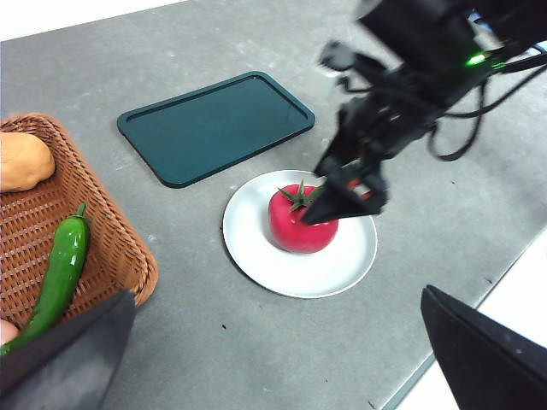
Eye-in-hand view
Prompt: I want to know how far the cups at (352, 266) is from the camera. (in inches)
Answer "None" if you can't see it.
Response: None

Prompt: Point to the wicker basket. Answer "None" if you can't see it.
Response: (102, 248)

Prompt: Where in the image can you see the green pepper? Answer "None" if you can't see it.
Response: (60, 269)

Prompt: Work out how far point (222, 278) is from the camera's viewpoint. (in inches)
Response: That's 17.0 in.

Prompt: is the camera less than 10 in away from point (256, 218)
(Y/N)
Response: N

